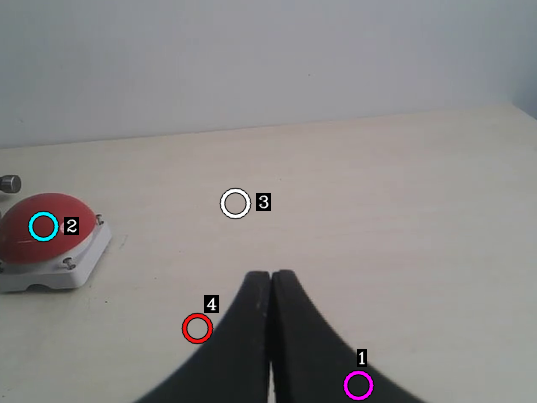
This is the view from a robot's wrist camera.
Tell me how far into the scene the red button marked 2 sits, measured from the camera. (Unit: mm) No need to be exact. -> 391
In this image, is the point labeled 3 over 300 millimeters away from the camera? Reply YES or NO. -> YES
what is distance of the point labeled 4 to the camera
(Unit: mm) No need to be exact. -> 358
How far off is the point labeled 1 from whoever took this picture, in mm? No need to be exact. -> 66
